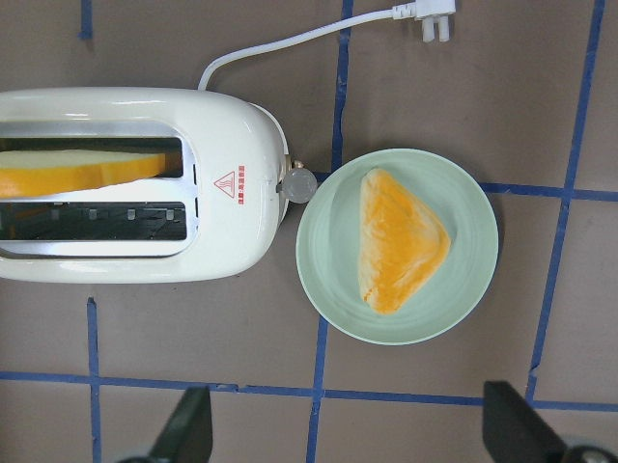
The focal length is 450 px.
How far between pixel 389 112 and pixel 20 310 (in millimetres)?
430

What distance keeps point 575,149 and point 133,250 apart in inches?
16.37

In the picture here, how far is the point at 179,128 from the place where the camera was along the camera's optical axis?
282 mm

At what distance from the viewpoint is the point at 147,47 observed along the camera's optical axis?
0.421 m

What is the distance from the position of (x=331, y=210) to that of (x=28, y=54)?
32.4 centimetres

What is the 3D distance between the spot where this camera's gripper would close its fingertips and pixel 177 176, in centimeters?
19.4

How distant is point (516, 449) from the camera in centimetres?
12.3

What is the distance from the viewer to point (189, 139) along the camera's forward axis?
28.4cm

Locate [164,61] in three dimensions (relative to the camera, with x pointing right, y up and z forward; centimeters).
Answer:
(-13.8, 16.2, 42.3)

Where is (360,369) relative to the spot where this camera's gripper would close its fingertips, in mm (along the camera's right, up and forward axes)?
(42, -91, 326)

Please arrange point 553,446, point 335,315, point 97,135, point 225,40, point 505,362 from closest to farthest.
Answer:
point 553,446 → point 97,135 → point 225,40 → point 335,315 → point 505,362

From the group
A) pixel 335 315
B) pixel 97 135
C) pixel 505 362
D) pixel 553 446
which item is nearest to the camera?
pixel 553 446

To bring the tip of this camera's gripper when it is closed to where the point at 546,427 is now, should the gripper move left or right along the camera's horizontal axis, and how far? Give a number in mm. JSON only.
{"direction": "right", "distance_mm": 49}

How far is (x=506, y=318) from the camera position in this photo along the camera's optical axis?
476 mm

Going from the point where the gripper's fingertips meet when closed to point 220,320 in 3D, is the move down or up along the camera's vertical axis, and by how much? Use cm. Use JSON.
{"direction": "down", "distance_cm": 3.5}

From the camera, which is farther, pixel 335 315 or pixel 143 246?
pixel 335 315

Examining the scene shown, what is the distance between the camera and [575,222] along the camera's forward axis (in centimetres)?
45.6

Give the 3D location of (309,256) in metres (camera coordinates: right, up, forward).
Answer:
(-0.001, -0.023, 0.449)

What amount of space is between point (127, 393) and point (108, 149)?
305 millimetres

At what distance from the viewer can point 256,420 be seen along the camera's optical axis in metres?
0.494

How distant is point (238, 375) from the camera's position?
0.484m

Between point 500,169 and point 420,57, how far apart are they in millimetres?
135

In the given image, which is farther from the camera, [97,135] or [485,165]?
[485,165]

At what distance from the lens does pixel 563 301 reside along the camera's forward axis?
0.473 m

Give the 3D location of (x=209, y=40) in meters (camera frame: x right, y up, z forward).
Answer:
(-0.095, 0.180, 0.419)

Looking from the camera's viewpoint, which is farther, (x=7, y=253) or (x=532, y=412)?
(x=7, y=253)

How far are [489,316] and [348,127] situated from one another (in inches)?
9.78
